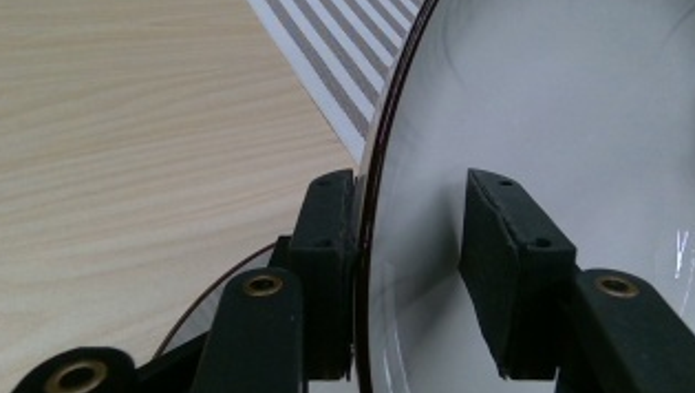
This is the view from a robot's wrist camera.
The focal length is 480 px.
the plate @ x=610, y=144 depth estimate - 13.8 cm
